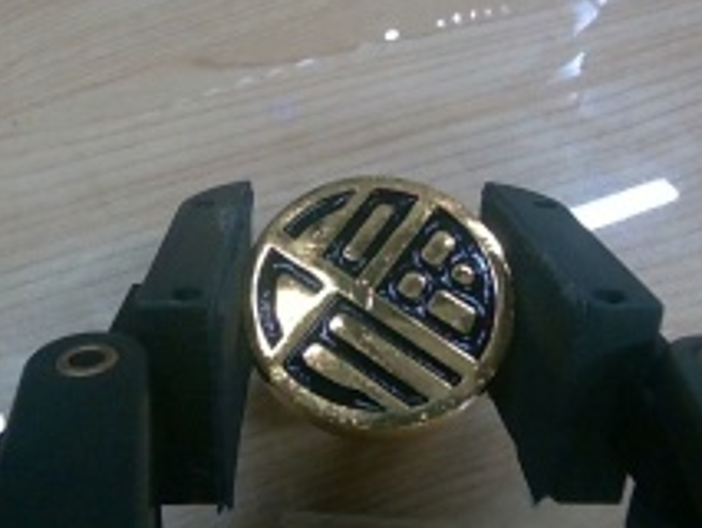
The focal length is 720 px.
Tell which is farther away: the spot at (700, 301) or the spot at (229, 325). the spot at (700, 301)
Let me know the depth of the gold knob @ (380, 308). 8.8 centimetres
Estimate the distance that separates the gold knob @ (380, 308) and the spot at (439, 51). 7.7 centimetres
